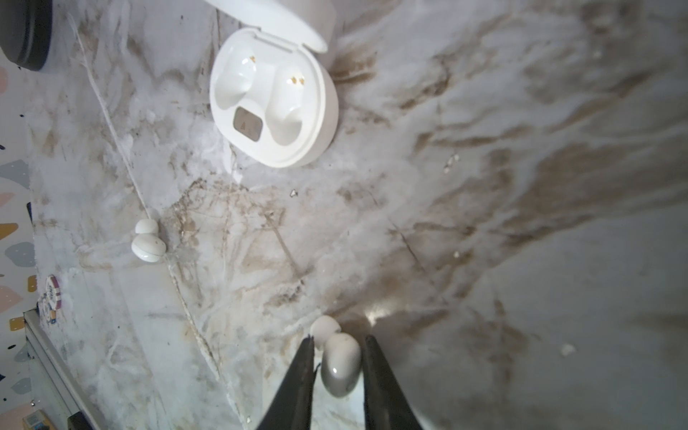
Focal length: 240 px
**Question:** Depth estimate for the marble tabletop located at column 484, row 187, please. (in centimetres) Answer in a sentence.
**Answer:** Looking through the camera, the marble tabletop located at column 484, row 187 is about 7.3 cm away.

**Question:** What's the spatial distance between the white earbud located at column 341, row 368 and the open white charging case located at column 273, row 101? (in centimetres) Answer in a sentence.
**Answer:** The actual distance between the white earbud located at column 341, row 368 and the open white charging case located at column 273, row 101 is close to 9.3 cm.

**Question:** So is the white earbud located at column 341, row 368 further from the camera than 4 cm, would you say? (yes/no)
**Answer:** Yes.

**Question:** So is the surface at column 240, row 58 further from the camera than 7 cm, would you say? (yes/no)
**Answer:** Yes.

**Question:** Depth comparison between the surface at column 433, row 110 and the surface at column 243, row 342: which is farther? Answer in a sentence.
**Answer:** Out of the surface at column 433, row 110 and the surface at column 243, row 342, the one further from the camera is the surface at column 243, row 342.

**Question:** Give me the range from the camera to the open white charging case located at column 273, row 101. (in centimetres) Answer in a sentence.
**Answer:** In this image, the depth of the open white charging case located at column 273, row 101 is roughly 8.8 cm.

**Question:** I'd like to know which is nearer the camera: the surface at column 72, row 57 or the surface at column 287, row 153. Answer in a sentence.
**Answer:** When the surface at column 72, row 57 and the surface at column 287, row 153 are compared by distance to the camera, the closer is the surface at column 287, row 153.

